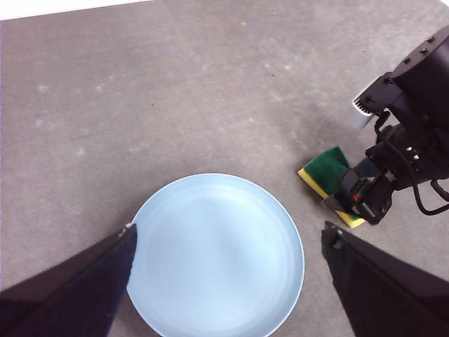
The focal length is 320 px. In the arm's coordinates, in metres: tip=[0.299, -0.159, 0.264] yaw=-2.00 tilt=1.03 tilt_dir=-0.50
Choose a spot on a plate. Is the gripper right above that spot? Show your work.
Plate: pixel (217, 270)
Where the gripper would land: below the picture
Offset right in the picture ≈ 0.011 m
Offset up in the picture ≈ 0.083 m
Picture right, in the arm's axes = (cos(yaw), sin(yaw)) = (cos(-2.00), sin(-2.00)) = (-0.416, -0.909)
Picture up, in the arm's axes = (-sin(yaw), cos(yaw)) = (0.909, -0.416)
Move = offset right · picture right + offset up · picture up = 0.011 · (-0.416, -0.909) + 0.083 · (0.909, -0.416) = (0.071, -0.045) m
Goal = tip + move = (0.299, -0.159) + (0.071, -0.045) = (0.370, -0.204) m
Distance to move = √(0.071² + (-0.045)²) = 0.084 m
Lined up (within 0.02 m)? 0.084 ≥ 0.02, so no
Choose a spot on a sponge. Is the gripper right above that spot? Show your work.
Sponge: pixel (321, 173)
Where the gripper would land: below the picture
Offset right in the picture ≈ 0.148 m
Offset up in the picture ≈ 0.211 m
Picture right, in the arm's axes = (cos(yaw), sin(yaw)) = (cos(-2.00), sin(-2.00)) = (-0.416, -0.909)
Picture up, in the arm's axes = (-sin(yaw), cos(yaw)) = (0.909, -0.416)
Move = offset right · picture right + offset up · picture up = 0.148 · (-0.416, -0.909) + 0.211 · (0.909, -0.416) = (0.130, -0.222) m
Goal = tip + move = (0.299, -0.159) + (0.130, -0.222) = (0.429, -0.381) m
Distance to move = √(0.130² + (-0.222)²) = 0.257 m
Lined up (within 0.02 m)? 0.257 ≥ 0.02, so no
